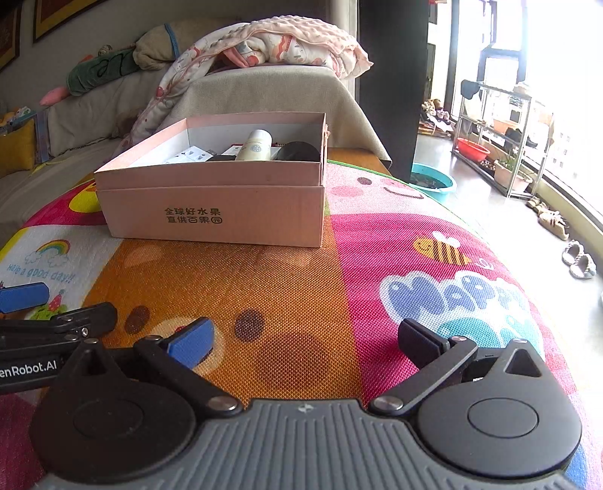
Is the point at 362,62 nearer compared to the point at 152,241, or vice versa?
the point at 152,241

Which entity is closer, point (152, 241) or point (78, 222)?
point (152, 241)

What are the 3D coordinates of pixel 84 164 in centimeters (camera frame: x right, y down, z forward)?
(-69.9, -28.6, 65.4)

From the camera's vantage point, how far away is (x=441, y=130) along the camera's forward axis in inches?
105.24

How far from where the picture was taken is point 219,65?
1.321ft

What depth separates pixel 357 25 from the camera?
59.1 cm

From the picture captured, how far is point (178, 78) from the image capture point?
43.3 cm

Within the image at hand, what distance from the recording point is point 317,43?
0.401m

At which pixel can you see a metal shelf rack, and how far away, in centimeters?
(497, 143), 183.8 centimeters

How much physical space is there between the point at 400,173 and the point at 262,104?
801mm

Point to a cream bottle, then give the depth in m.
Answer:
[257, 146], 0.264 m

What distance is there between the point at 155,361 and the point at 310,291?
12.0 cm

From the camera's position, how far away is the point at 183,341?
0.092 meters

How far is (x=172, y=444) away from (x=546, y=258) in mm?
1690

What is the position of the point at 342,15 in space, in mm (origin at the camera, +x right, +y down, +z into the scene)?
(101, -638, 541)

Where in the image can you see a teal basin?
(433, 184)

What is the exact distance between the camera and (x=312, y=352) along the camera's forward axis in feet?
0.471

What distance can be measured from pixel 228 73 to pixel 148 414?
47.6cm

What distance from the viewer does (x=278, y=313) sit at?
0.543 ft

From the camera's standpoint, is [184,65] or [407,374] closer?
[407,374]
